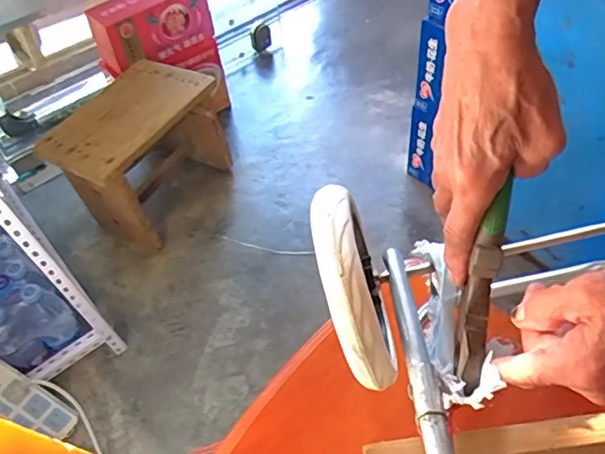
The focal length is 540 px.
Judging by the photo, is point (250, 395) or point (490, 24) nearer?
point (490, 24)

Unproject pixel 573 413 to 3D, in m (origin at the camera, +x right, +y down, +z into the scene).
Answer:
(0.170, 0.117, 0.338)

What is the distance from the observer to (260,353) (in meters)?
1.050

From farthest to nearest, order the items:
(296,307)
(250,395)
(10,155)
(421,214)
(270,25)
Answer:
1. (270,25)
2. (10,155)
3. (421,214)
4. (296,307)
5. (250,395)

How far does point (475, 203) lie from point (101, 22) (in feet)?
3.587

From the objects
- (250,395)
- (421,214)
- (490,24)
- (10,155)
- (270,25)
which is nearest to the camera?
(490,24)

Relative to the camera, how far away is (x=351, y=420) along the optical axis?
1.702 feet

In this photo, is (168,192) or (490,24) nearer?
(490,24)

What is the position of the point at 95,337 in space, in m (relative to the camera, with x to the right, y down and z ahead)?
(-0.382, 0.204, 1.008)

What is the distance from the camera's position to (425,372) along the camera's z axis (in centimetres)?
33.9

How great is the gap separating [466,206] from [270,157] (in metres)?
1.136

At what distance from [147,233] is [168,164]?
8.82 inches

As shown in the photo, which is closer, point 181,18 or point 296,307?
point 296,307

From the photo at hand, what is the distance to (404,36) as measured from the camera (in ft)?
5.471

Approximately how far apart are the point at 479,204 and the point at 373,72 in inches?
52.95

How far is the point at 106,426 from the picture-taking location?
0.986m

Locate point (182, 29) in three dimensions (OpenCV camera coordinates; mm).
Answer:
(-288, -474, 1311)

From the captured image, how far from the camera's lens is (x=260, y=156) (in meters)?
1.412

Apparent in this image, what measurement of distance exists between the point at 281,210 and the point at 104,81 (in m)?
0.725

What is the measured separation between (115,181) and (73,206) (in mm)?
386

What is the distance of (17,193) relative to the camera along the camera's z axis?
1.372m

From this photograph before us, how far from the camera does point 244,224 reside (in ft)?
4.118

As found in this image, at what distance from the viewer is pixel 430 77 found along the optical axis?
108.0cm
